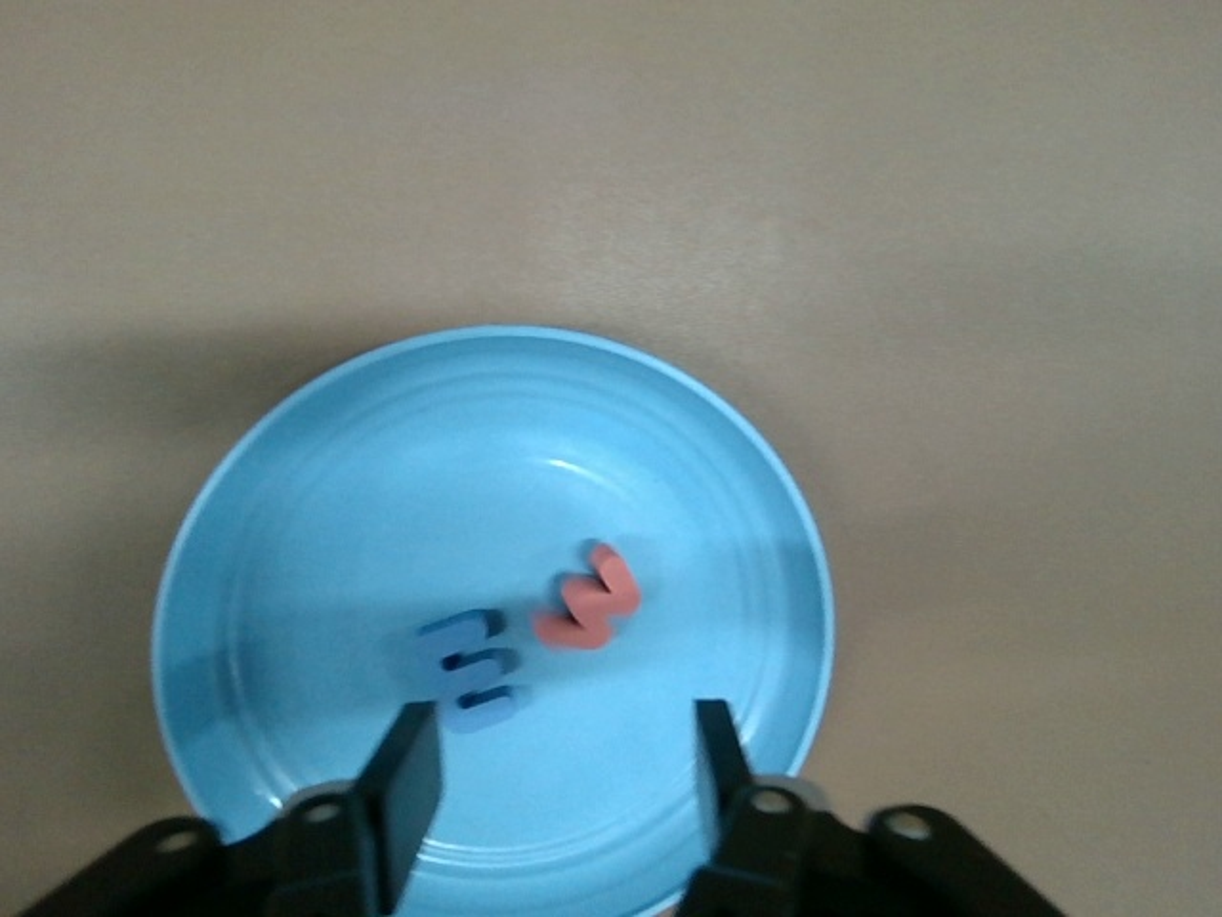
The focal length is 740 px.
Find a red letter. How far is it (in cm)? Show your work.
Position in the image: (589, 602)
Edges: (552, 648), (626, 564)
Span in pixels = sqrt((626 - 552)**2 + (648 - 564)**2) = 112 px
Actual span ~ 3.6 cm
Depth = focal length * actual span / span in pixels = 740 * 3.6 / 112 = 23.8 cm
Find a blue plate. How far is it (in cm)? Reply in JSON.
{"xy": [251, 518], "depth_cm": 20.8}
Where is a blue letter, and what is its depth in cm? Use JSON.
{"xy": [468, 669], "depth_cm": 23.0}
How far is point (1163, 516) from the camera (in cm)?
27.1
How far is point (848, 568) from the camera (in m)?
0.26
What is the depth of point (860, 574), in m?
0.26
